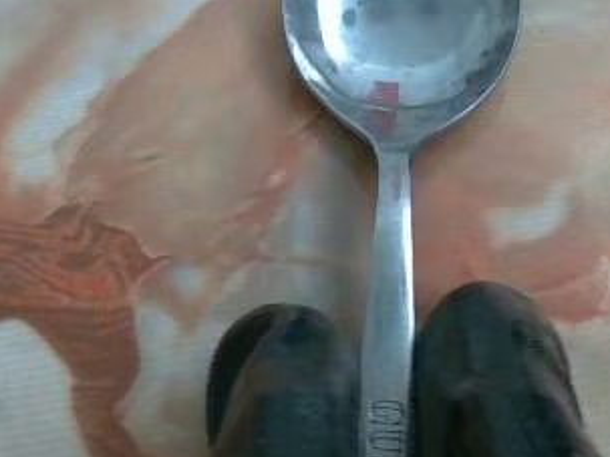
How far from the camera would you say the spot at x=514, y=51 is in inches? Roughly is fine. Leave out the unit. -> 6
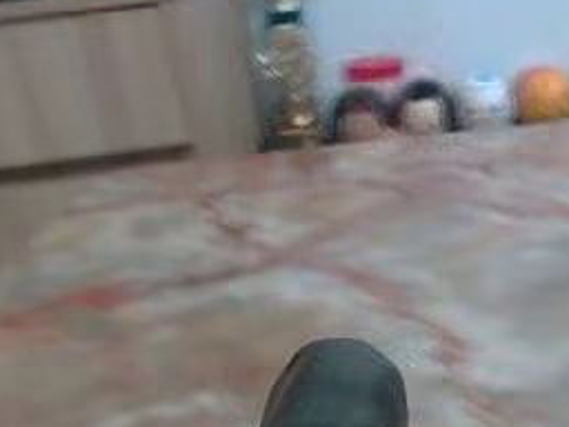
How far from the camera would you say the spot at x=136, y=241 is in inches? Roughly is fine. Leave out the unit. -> 29
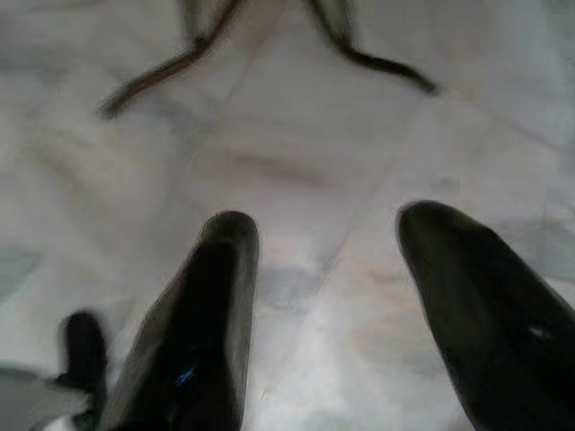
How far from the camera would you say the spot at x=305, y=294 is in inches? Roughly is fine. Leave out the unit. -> 25
